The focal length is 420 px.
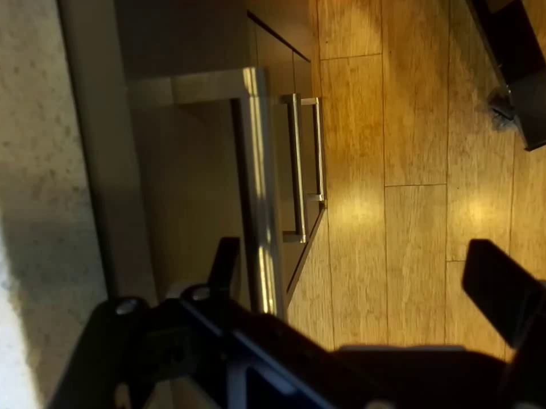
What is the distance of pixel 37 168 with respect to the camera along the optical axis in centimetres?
11.0

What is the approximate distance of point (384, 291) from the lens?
40.26 inches

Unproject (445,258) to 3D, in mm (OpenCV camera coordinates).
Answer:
(401, 125, 974)

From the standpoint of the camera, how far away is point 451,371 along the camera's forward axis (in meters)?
0.088

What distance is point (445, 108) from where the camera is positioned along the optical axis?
914mm

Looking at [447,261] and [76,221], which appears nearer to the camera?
[76,221]

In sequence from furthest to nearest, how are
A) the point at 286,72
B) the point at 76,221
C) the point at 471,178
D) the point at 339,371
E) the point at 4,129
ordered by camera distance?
the point at 471,178, the point at 286,72, the point at 76,221, the point at 4,129, the point at 339,371

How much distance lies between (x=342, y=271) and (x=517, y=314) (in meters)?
0.927

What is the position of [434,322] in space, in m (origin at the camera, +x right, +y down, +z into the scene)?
(0.391, 0.287, 1.009)

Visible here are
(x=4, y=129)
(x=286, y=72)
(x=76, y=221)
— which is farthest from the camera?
(x=286, y=72)

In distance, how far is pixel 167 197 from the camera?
0.508 ft

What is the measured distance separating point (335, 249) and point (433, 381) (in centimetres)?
95.8

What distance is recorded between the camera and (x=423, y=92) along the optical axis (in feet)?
3.010

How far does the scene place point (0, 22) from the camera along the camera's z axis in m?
0.100

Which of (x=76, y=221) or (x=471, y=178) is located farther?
(x=471, y=178)

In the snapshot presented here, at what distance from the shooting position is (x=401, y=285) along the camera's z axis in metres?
1.010

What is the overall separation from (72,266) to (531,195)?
100.3 centimetres

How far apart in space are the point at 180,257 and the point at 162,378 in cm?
5.7

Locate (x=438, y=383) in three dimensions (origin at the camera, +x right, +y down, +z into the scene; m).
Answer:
(0.034, 0.037, 0.085)

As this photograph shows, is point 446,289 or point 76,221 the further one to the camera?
point 446,289

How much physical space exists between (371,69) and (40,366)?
93.4cm

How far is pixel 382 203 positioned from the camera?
984 mm

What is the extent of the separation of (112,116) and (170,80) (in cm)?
3.8
